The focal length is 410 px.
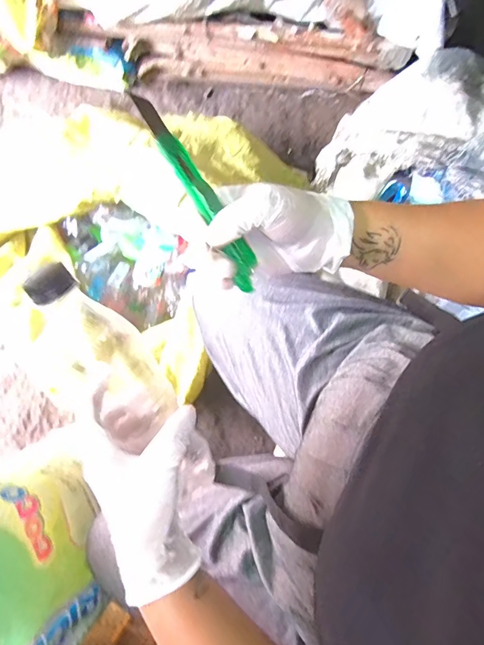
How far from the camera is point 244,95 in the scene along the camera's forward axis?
1141 millimetres

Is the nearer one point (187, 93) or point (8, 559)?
point (8, 559)

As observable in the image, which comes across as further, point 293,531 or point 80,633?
point 80,633

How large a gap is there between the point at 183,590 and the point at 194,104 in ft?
3.838

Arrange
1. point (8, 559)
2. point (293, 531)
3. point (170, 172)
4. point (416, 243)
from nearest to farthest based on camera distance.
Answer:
point (416, 243), point (293, 531), point (8, 559), point (170, 172)

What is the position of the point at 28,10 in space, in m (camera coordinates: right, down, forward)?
(-0.480, -0.703, 0.916)

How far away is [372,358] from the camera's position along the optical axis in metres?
0.409

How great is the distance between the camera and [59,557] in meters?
0.536

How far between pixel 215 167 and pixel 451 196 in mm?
484

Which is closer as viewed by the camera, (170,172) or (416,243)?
(416,243)

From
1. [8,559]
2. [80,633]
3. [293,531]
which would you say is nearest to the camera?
[293,531]

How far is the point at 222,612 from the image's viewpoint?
30.6 cm

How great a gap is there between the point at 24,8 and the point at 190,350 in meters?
0.854

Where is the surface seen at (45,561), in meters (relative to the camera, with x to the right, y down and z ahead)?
(-0.248, 0.301, 0.512)

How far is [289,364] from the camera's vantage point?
18.67 inches

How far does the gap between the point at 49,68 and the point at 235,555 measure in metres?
1.292

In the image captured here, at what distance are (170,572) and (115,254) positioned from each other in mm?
790

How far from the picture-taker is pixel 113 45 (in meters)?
1.039

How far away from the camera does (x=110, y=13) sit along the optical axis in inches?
36.37

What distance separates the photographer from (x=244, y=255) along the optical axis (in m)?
0.333

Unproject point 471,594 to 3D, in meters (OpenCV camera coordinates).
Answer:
(0.095, 0.113, 0.169)

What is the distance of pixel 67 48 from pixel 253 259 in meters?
1.001

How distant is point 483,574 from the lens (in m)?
0.170
